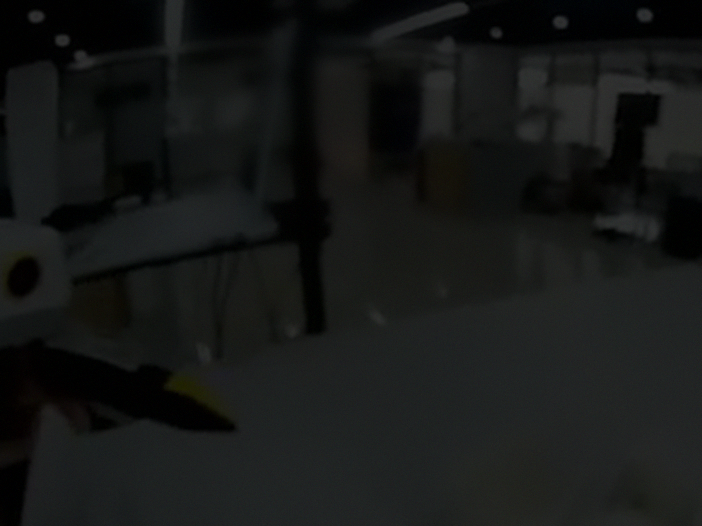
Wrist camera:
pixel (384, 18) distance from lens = 5.51 m
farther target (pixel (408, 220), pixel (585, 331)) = Pixel (408, 220)
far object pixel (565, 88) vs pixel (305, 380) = Pixel (565, 88)
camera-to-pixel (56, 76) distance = 5.15 m
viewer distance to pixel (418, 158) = 5.59 m
